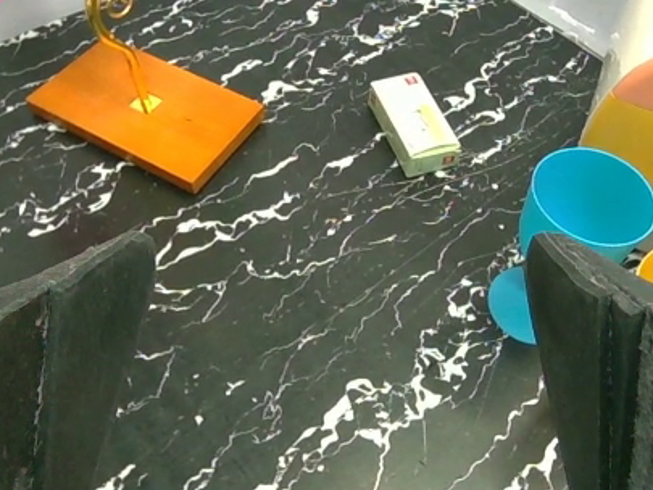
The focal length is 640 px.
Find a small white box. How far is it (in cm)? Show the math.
Position in the image: (424, 142)
Edges: (387, 136), (439, 110)
Span in pixels = √((439 − 387)² + (136 − 110)²) = 58 px
True span ≈ 5.9 cm
Depth = focal length × true span / span in pixels = 640 × 5.9 / 58 = 65.1 cm
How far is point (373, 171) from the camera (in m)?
0.64
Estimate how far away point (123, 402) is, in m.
0.48
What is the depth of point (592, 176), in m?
0.46
